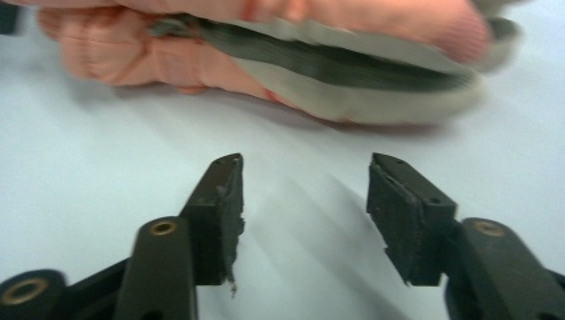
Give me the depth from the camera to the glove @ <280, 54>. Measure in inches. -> Its depth is about 4.9 inches.
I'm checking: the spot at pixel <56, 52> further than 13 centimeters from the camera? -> Yes
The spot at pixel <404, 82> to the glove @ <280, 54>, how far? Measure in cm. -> Looks like 5.2 centimeters.
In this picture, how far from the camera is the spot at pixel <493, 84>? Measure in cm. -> The depth is 14.8 centimeters.
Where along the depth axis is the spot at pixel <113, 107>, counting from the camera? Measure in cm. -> Looks like 15.3 centimeters.
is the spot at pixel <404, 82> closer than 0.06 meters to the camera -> No
